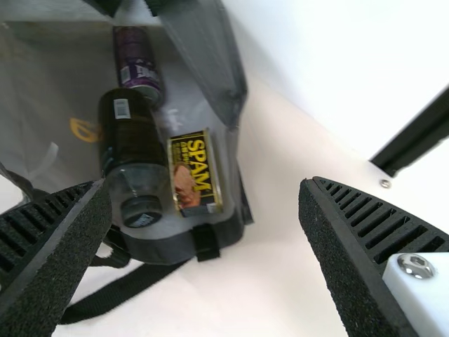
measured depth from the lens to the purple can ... 0.356 m
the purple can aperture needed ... 0.050 m
